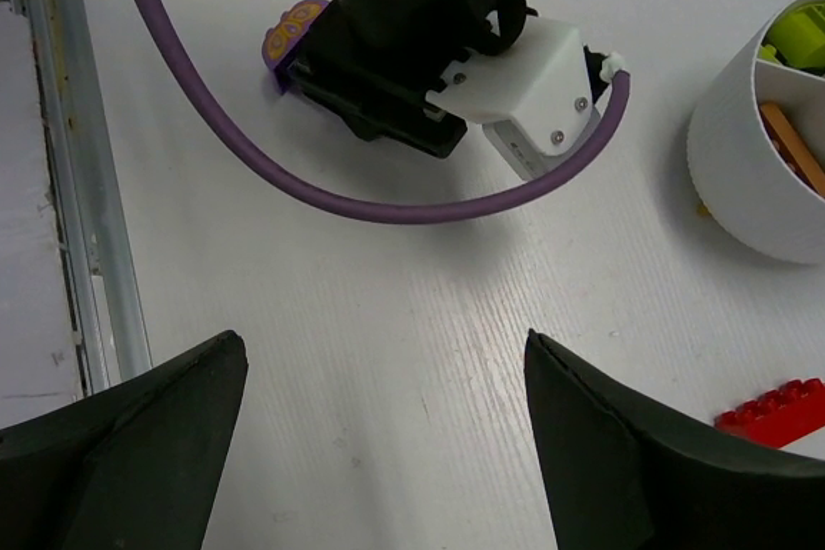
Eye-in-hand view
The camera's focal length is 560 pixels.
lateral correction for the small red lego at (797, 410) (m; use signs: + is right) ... 0.230
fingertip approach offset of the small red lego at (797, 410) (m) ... 0.065
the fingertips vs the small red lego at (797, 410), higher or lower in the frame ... higher
